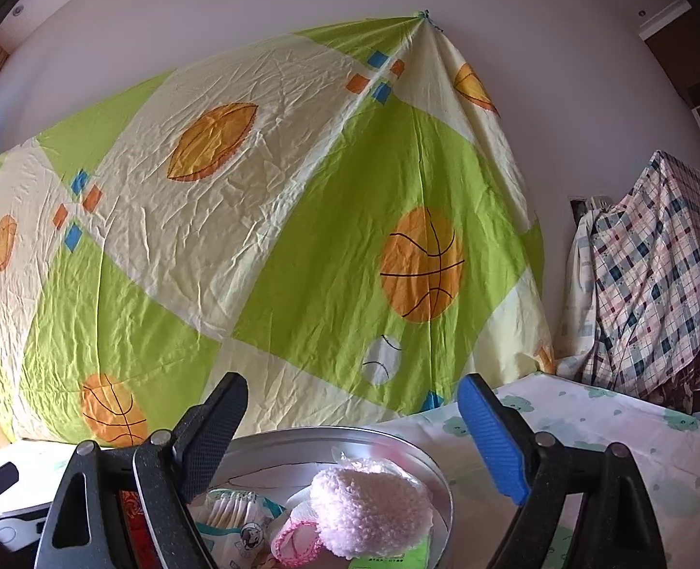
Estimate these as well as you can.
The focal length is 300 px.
<question>distance from camera to the spot at pixel (411,318)?
Options: 41.5 cm | 300.3 cm | 80.3 cm | 155.3 cm</question>
<answer>41.5 cm</answer>
<question>Which is nearer in depth, the spot at pixel (335,441) or the spot at pixel (529,151)?
Options: the spot at pixel (529,151) | the spot at pixel (335,441)</question>
<answer>the spot at pixel (335,441)</answer>
<question>What's nearer the camera in this picture, the spot at pixel (280,518) or the spot at pixel (320,343)?
Options: the spot at pixel (320,343) | the spot at pixel (280,518)</question>
<answer>the spot at pixel (280,518)</answer>
<question>Where along the depth axis is the spot at pixel (510,266), counting from the camera?
Options: 25.4 cm | 40.2 cm | 16.1 cm</question>
<answer>40.2 cm</answer>
<question>At what distance from the camera does the spot at pixel (153,218) appear?
Options: 35.4 cm | 167.5 cm | 77.0 cm | 364.6 cm</question>
<answer>35.4 cm</answer>
<question>Measure how far the spot at pixel (335,441) and the spot at pixel (153,218) are from each other.
Options: 19.5 cm | 53.7 cm | 38.3 cm | 27.3 cm</question>
<answer>38.3 cm</answer>
